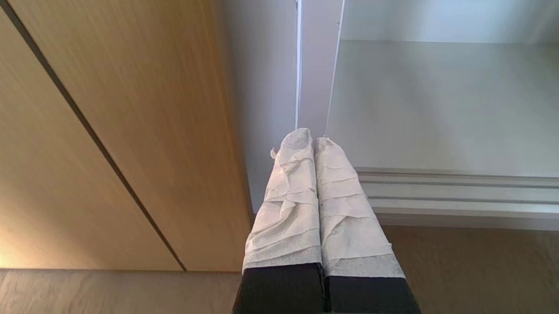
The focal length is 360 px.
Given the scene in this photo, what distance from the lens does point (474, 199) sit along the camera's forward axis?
2.713 feet

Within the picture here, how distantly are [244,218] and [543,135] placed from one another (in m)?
0.835

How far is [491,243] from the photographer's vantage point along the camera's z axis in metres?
0.842

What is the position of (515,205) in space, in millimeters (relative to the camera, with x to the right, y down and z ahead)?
(538, 110, 826)

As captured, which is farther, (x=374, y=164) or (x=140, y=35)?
(x=374, y=164)

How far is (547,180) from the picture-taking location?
851 millimetres

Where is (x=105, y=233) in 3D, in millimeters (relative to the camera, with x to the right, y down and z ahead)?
(-279, 124, 573)

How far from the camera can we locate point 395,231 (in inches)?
33.51

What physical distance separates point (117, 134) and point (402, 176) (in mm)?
670

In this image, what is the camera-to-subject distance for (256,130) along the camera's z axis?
0.563m

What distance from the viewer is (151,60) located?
307 millimetres

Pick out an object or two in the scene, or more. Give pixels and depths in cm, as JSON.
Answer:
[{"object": "floor", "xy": [501, 272], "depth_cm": 80.4}, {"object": "wood-grain cabinet", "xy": [86, 93], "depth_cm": 33.5}]

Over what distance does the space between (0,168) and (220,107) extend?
0.288 metres

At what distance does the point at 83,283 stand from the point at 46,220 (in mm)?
294

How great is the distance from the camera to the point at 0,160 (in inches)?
16.15

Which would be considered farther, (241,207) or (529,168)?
(529,168)

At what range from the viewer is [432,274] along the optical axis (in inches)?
31.21

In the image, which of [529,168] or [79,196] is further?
[529,168]
